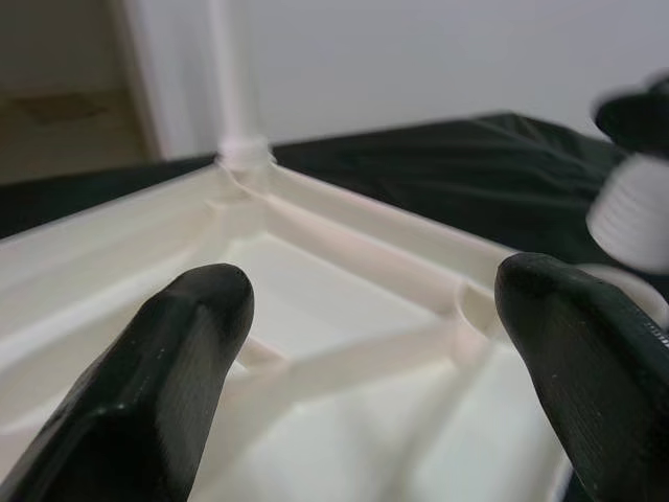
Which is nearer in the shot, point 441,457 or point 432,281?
point 441,457

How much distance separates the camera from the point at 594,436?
6.7 cm

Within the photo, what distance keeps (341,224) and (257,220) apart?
0.07 metres

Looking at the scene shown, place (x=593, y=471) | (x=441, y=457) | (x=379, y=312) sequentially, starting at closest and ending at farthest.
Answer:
(x=593, y=471), (x=441, y=457), (x=379, y=312)

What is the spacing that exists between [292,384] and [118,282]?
0.16 metres

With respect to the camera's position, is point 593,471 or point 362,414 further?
point 362,414

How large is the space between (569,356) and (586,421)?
0.01m

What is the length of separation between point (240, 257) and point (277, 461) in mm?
180

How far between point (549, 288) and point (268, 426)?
0.17 metres

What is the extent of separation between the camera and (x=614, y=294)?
2.79 inches

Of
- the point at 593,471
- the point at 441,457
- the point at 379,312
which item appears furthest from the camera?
the point at 379,312

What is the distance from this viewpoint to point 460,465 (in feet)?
0.62

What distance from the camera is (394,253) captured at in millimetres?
325

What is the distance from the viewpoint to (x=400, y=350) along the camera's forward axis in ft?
0.84

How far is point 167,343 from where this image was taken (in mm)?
64

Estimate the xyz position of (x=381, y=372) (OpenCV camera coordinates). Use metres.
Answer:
(0.024, 0.069, 0.242)

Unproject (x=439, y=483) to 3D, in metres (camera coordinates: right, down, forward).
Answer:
(0.043, 0.099, 0.181)

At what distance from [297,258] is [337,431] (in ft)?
0.53

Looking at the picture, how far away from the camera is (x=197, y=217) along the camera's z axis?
13.96 inches

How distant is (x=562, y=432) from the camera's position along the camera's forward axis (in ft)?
0.25

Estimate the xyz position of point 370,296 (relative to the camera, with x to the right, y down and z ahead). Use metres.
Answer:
(0.023, 0.033, 0.305)

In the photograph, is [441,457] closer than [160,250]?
Yes

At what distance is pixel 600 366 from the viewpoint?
0.07 metres
